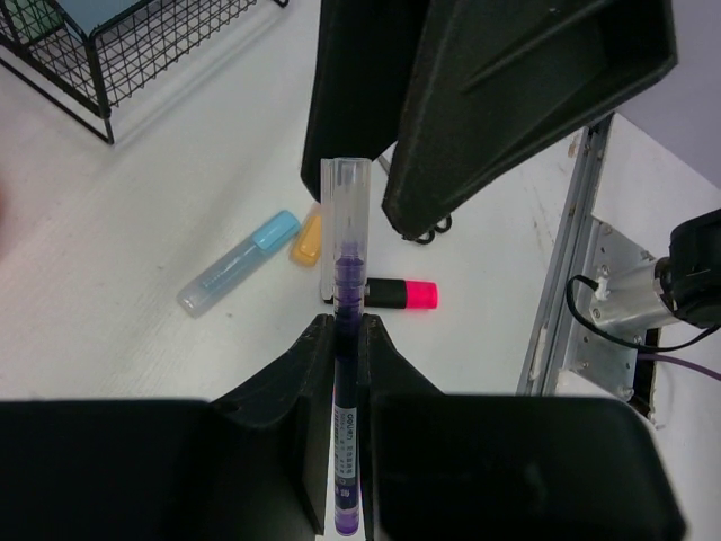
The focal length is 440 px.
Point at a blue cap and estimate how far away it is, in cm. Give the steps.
Position in the image: (282, 228)
Endpoints: (260, 247), (293, 216)
Span in pixels = sqrt((293 - 260)^2 + (247 - 216)^2) = 45 px
Physical span ≈ 3.9 cm
Depth = focal length * physical span / span in pixels = 440 * 3.9 / 45 = 38.1 cm
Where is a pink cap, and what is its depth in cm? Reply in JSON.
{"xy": [421, 293], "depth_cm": 39.7}
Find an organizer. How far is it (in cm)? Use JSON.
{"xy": [98, 67], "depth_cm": 27.8}
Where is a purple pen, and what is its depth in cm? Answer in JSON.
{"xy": [346, 175], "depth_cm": 12.9}
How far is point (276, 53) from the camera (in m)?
0.439
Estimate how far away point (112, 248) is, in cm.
32.8
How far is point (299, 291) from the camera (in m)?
0.372
